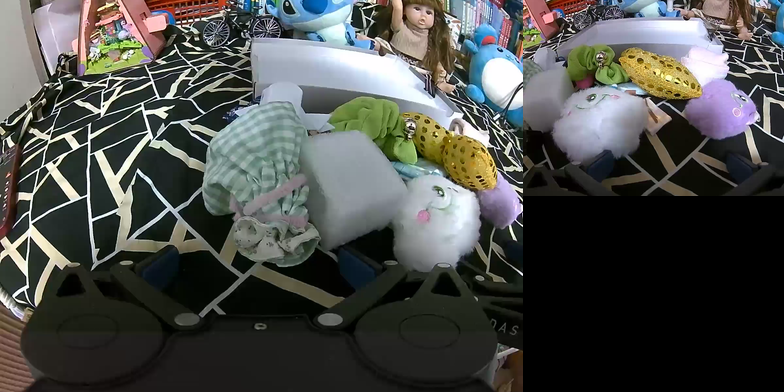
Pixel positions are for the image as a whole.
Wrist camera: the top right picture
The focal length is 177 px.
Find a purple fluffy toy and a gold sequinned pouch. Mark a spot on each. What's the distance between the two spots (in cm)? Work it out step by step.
Purple fluffy toy: pixel (720, 108), depth: about 15.4 cm
Gold sequinned pouch: pixel (662, 76), depth: about 14.8 cm
Offset in the image plane: about 5.9 cm
Depth offset = 15.4 - 14.8 = 0.6 cm
Straight-line distance = sqrt(offset in the image plane^2 + depth offset^2) = sqrt(5.9^2 + 0.6^2) = 5.9 cm
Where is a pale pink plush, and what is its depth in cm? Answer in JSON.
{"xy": [706, 64], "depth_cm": 20.4}
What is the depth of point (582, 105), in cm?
14.5
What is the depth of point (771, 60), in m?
0.326
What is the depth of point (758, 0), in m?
0.474
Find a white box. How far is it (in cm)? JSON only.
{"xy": [649, 30], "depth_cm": 40.4}
